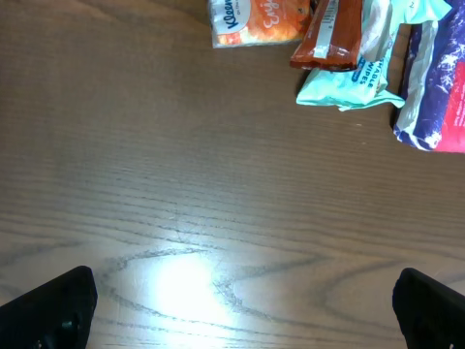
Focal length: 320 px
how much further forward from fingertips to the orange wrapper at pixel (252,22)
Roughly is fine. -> 18 centimeters
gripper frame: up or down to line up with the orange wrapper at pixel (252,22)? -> Up
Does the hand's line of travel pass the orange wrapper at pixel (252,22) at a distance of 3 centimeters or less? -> No
